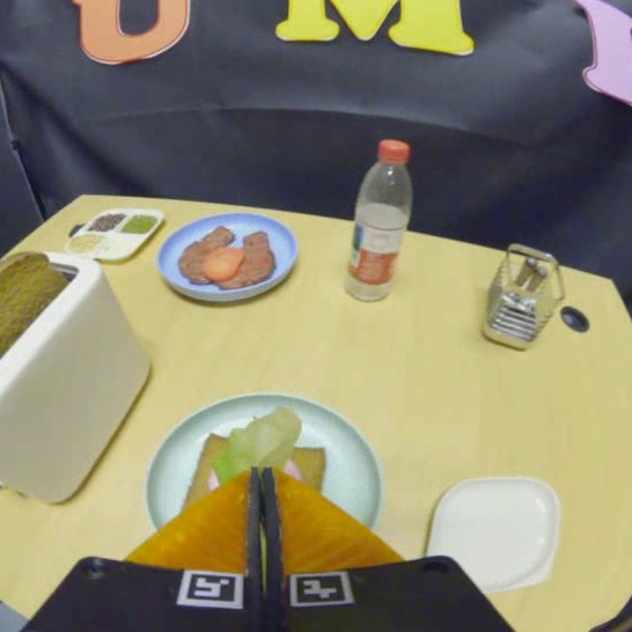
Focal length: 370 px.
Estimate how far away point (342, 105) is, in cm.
57.9
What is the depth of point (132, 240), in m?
0.57
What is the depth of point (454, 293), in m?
0.49
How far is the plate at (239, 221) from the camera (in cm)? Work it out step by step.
True size ≈ 20.2 cm
Opposite edges: (158, 257), (295, 257)
Apparent size = 295 - 158 = 137 px
Depth = focal length * true size / apparent size = 370 * 20.2 / 137 = 54.6 cm
